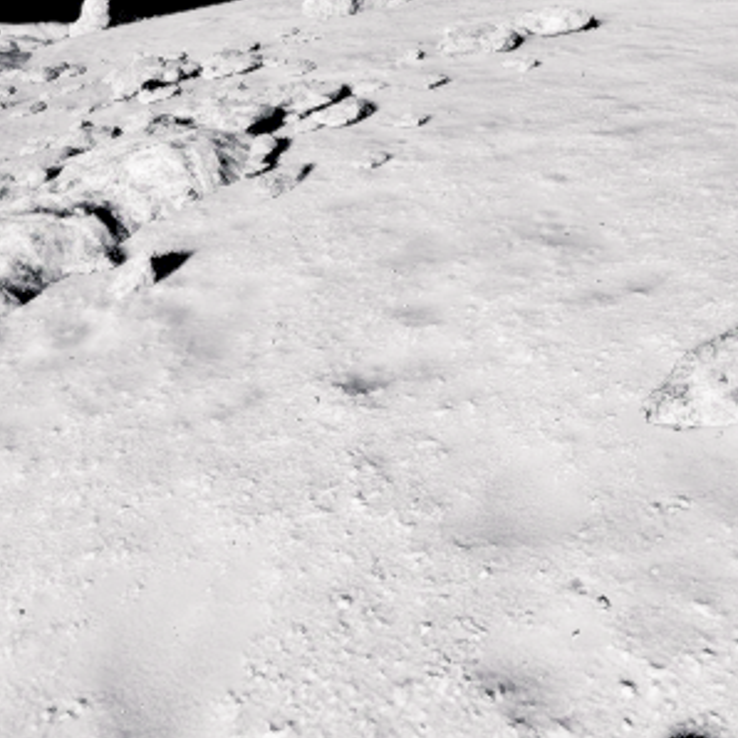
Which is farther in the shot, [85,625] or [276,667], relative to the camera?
[85,625]

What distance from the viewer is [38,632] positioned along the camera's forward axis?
6142 millimetres

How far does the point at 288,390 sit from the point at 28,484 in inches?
93.9

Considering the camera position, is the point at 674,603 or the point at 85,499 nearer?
the point at 674,603

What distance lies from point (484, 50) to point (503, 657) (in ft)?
47.2

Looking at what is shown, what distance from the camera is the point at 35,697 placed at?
5.70m

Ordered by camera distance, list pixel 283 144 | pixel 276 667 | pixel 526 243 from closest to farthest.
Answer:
pixel 276 667 → pixel 526 243 → pixel 283 144

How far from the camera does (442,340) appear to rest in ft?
25.3

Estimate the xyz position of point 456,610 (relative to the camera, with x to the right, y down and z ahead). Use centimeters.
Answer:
(60, 155, 530)

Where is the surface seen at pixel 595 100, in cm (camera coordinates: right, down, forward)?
(371, -440, 1225)

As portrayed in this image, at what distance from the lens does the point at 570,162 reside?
34.2 ft

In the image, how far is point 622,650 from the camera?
4757 mm

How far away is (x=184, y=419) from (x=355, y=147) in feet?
22.0

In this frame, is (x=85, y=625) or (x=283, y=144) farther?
(x=283, y=144)

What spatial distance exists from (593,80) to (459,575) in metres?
10.5

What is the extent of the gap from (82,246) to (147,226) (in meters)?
1.00

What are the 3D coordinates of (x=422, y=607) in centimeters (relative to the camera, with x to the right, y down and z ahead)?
(38, 156, 539)

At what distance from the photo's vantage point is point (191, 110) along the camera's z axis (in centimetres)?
1634

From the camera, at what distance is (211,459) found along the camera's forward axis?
7163 mm

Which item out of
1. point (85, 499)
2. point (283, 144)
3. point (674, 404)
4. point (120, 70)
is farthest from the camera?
point (120, 70)

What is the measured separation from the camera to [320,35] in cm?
2121

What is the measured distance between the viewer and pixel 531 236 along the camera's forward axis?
8.95m

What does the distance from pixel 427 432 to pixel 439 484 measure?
2.04 feet
